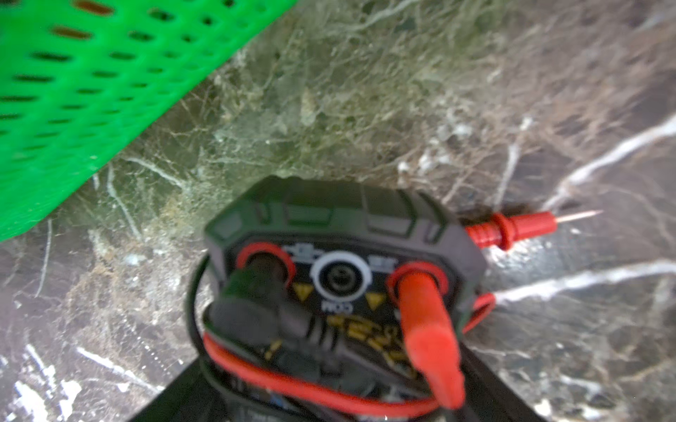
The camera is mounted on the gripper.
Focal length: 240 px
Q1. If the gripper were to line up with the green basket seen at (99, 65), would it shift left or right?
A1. For alignment with the green basket seen at (99, 65), the direction of travel is left.

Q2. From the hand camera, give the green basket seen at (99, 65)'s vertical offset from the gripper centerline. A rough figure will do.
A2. In the end effector's frame, the green basket seen at (99, 65)'s up/down displacement from the approach line is 9 centimetres up.

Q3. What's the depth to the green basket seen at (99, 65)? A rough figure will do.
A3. The scene depth at the green basket seen at (99, 65) is 6 centimetres.

